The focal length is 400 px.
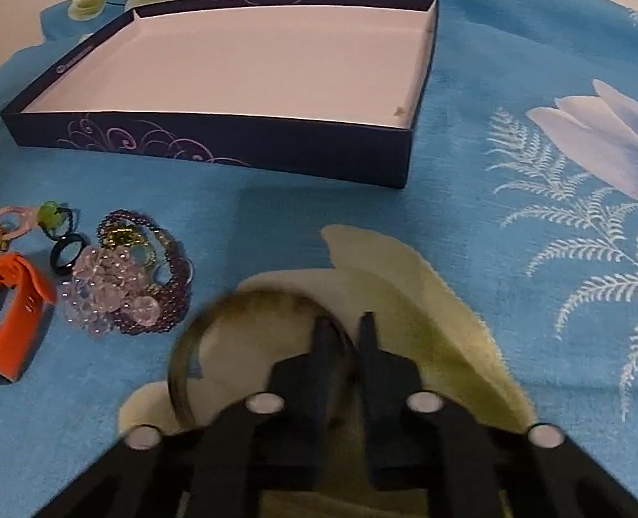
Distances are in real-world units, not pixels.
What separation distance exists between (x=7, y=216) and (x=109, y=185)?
0.267 ft

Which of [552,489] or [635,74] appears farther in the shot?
[635,74]

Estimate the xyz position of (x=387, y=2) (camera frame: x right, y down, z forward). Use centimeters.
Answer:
(5.1, -19.5, 25.2)

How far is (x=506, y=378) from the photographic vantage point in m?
0.112

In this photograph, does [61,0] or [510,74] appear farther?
[61,0]

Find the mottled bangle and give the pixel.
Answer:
(209, 333)

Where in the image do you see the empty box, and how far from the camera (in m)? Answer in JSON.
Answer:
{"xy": [235, 69], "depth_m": 0.244}

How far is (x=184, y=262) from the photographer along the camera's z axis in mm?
153

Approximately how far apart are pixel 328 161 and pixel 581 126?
150 millimetres

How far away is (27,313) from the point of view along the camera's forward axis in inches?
5.01

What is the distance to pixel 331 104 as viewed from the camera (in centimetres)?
20.9

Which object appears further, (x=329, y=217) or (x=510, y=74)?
(x=510, y=74)

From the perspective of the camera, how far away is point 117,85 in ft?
0.849

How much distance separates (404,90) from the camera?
0.698 ft

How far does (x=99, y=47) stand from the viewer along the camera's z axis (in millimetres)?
287

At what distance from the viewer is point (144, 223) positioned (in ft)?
0.536

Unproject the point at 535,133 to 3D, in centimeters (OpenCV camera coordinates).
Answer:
(11.5, -6.5, 17.9)

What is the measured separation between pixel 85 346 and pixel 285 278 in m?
0.087

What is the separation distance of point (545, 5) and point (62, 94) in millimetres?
427
